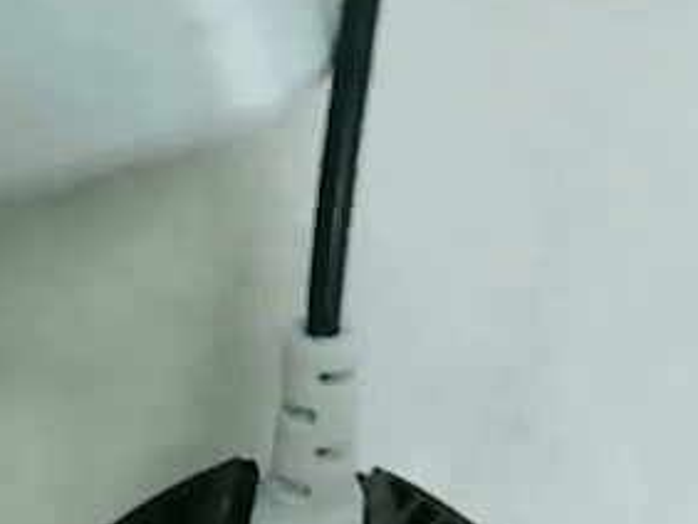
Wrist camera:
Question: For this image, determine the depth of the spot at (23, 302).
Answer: Around 5.2 in

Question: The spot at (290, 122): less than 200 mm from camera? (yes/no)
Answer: Yes

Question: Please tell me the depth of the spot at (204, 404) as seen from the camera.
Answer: Around 5.3 in

